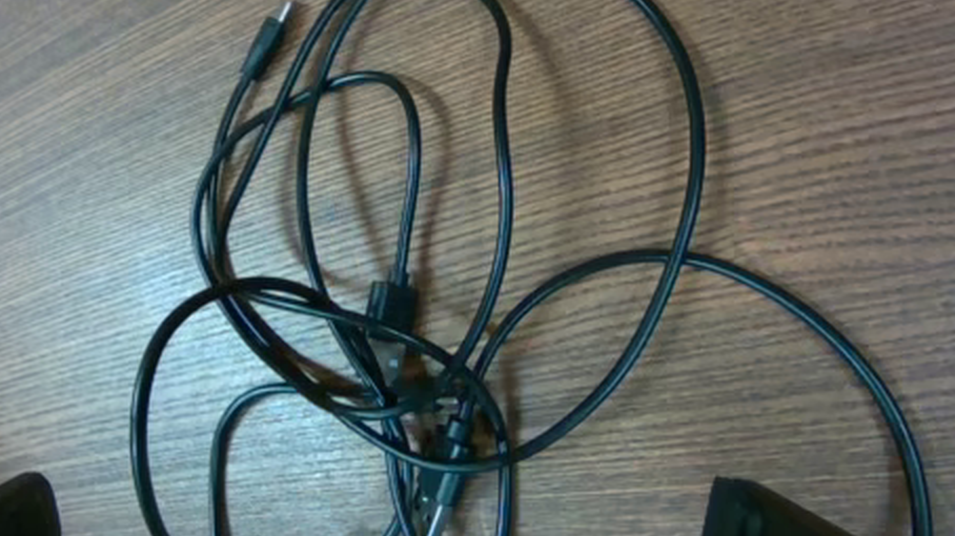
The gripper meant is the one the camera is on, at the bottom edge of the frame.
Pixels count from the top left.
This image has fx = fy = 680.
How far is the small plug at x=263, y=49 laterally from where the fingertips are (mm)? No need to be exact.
Left: 43 mm

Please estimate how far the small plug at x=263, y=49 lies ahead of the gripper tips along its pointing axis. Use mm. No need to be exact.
165 mm

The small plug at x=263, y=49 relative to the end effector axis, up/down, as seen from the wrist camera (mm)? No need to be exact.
Up: 41 mm

